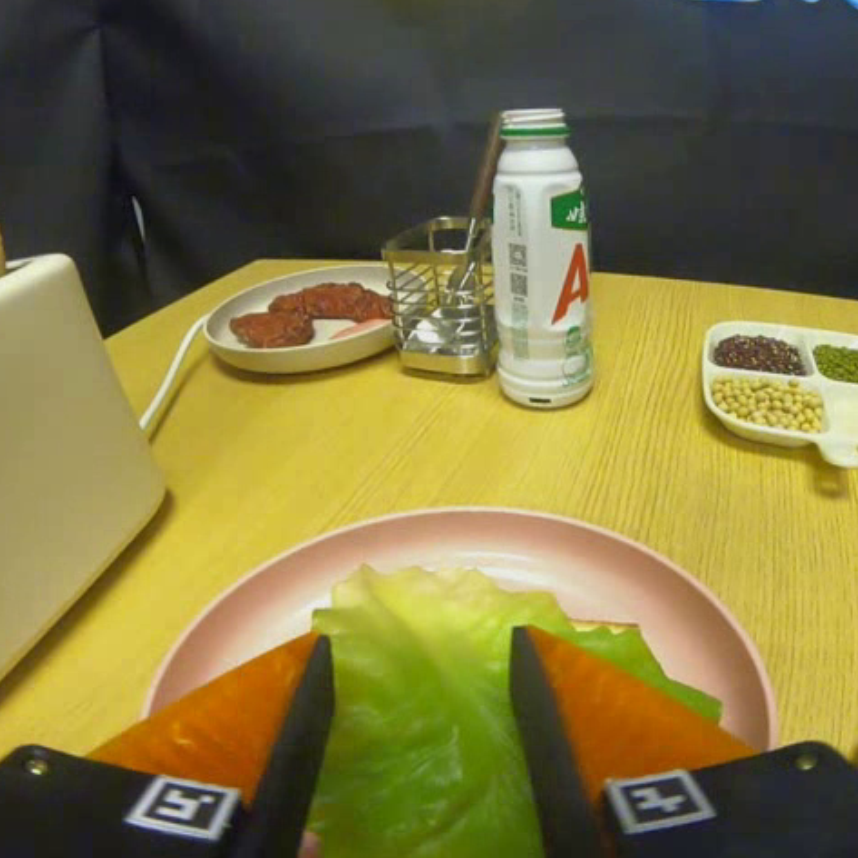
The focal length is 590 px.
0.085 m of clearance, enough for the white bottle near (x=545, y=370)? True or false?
true

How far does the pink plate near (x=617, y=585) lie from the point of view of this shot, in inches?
8.3 in

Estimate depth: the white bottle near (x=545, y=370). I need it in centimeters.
35.1 cm

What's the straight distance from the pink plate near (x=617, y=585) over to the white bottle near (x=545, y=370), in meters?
0.174 m

